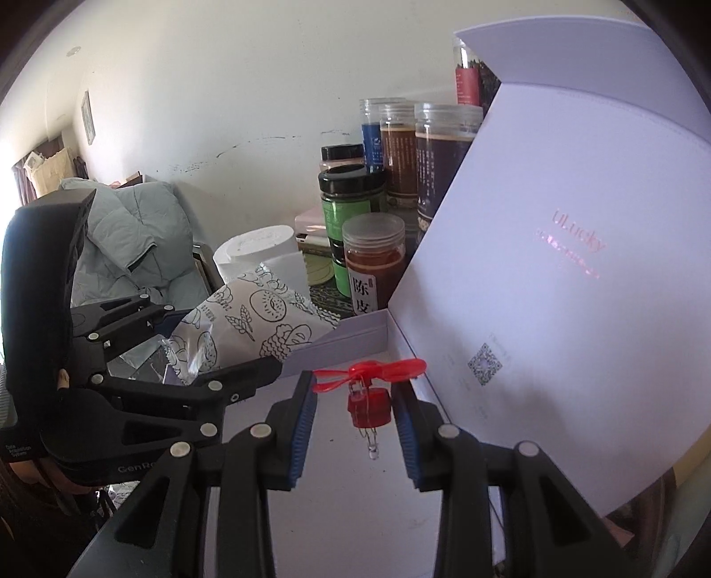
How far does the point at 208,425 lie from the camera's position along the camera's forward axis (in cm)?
9.1

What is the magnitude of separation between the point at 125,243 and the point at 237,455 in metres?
0.768

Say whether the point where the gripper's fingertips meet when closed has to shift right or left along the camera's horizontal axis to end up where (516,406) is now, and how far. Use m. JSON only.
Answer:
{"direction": "right", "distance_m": 0.084}

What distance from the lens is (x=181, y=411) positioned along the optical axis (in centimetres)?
9.7

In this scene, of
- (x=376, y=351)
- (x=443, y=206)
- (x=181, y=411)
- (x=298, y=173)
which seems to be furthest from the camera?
(x=298, y=173)

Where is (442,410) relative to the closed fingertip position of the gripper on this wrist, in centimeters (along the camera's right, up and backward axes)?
(5.9, -3.2, -3.7)

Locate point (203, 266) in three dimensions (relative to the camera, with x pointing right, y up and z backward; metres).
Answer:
(-0.519, 0.143, -0.843)

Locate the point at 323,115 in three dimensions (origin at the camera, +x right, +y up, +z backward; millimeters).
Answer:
(-45, 297, -346)

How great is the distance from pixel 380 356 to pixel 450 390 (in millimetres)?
113

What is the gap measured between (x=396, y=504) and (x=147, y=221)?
0.873 metres

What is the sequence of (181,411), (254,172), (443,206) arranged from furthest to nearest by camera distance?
1. (254,172)
2. (443,206)
3. (181,411)

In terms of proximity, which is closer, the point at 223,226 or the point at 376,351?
the point at 376,351

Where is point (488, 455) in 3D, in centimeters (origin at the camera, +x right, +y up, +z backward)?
(4.0, -4.3, -6.5)

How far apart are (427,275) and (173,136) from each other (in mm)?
808

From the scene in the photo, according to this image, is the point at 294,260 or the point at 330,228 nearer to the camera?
the point at 294,260

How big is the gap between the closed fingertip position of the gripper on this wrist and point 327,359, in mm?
133

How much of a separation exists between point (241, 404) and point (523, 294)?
0.255 meters

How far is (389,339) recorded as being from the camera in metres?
0.256

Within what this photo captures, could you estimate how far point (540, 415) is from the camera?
4.06 inches

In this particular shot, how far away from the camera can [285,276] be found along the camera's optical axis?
210 millimetres

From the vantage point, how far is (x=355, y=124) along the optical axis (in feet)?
1.094

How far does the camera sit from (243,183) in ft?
1.726

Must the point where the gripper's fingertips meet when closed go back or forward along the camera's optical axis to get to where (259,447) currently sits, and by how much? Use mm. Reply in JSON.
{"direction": "back", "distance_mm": 61}

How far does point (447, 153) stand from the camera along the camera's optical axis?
17.9 cm

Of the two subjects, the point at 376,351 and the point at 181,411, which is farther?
the point at 376,351

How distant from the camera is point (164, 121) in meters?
0.521

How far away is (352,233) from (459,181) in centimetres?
10.8
